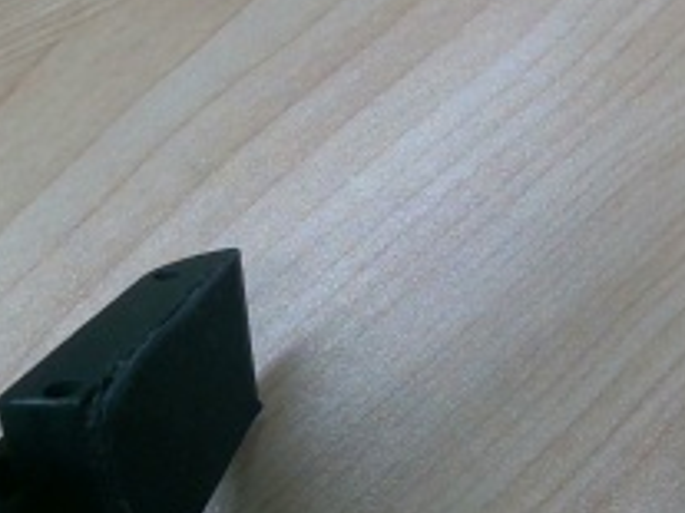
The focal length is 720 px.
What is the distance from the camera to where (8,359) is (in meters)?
0.11

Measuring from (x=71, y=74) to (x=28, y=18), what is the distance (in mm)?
18

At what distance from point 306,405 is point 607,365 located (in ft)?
0.14

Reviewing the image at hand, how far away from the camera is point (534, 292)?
105 mm

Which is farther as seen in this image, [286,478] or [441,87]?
[441,87]

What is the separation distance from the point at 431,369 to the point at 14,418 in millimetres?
56

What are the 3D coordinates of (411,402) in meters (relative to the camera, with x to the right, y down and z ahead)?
(0.010, 0.020, 0.100)

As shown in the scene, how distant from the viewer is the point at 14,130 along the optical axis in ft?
0.44

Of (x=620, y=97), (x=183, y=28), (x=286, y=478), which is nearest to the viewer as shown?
(x=286, y=478)

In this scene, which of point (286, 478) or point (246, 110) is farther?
point (246, 110)

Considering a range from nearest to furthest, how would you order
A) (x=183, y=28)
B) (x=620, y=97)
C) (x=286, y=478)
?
1. (x=286, y=478)
2. (x=620, y=97)
3. (x=183, y=28)

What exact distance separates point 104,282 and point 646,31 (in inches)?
4.01

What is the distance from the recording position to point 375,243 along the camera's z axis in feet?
0.37

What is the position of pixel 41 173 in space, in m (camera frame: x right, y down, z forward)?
(-0.049, -0.013, 0.130)

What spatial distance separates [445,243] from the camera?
11.1 cm

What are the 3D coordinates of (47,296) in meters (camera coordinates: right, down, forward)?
(-0.044, 0.006, 0.118)

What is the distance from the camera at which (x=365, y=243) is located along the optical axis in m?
0.11

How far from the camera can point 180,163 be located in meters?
0.13

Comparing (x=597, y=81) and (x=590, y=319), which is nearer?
(x=590, y=319)

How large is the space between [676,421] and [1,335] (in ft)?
0.32

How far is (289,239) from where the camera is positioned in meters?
0.12

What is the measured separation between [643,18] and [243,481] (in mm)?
105

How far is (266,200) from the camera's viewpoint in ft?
0.40
